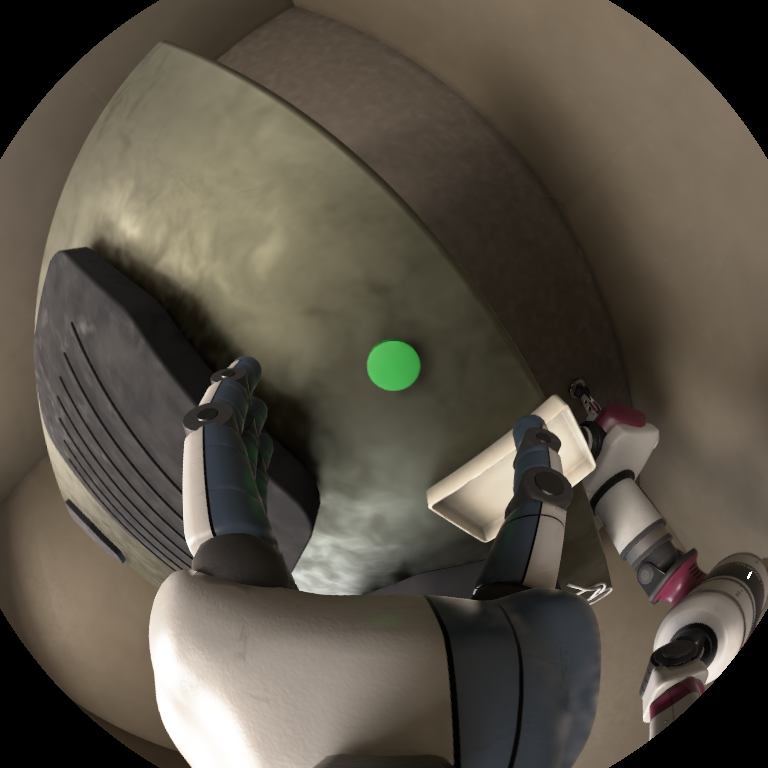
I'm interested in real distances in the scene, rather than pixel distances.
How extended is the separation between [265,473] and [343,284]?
0.150 metres

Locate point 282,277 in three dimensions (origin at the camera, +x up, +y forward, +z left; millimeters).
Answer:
(88, 198, 84)

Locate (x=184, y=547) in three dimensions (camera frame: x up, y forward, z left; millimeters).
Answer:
(-296, 326, 361)

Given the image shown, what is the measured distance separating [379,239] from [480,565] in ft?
1.563

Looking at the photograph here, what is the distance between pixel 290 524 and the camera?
25.4 cm

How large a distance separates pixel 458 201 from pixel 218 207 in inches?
34.10

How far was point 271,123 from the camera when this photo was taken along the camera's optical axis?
137 mm

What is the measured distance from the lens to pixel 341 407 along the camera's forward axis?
24.7 centimetres

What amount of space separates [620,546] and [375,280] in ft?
2.819

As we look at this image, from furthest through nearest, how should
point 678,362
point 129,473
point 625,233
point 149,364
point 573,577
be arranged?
point 678,362
point 625,233
point 573,577
point 129,473
point 149,364

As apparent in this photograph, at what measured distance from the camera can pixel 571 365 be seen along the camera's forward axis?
0.999m

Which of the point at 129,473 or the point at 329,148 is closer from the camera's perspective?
the point at 329,148

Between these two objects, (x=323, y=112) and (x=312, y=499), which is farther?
(x=323, y=112)

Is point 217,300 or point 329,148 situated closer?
point 329,148

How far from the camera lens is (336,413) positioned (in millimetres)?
250

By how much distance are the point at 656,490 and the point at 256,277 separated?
2393mm

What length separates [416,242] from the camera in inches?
7.31

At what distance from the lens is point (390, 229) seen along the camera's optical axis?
0.597 ft

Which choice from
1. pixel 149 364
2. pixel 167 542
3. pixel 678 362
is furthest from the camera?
pixel 678 362

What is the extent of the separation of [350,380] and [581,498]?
0.385 metres

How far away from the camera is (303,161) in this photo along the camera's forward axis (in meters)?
0.156

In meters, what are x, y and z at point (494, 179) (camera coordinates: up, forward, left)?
(0.739, 0.713, -0.399)

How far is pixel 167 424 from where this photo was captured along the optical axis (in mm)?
206
